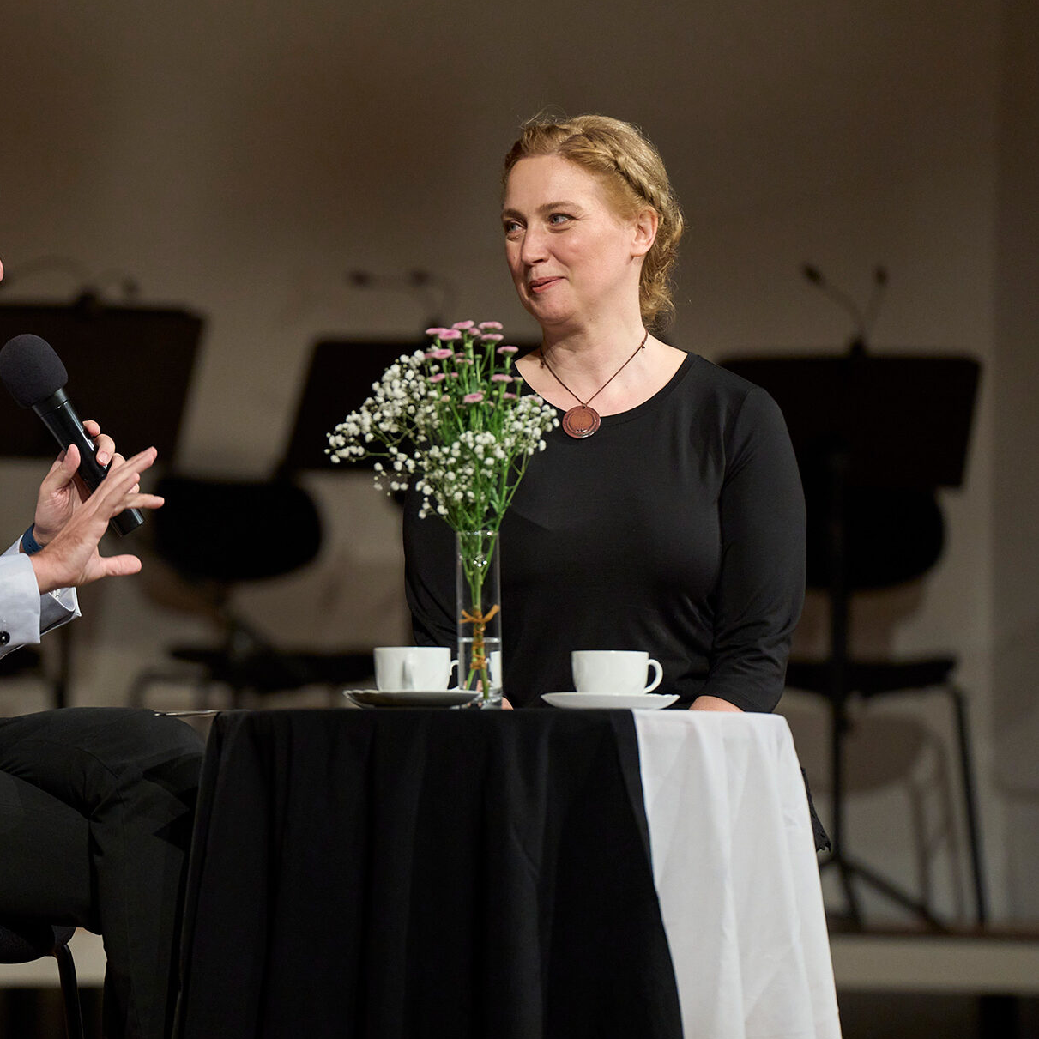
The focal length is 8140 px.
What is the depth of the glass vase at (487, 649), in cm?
780.3
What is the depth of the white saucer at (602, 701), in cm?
768.5
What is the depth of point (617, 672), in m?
7.750
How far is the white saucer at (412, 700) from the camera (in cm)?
770.3
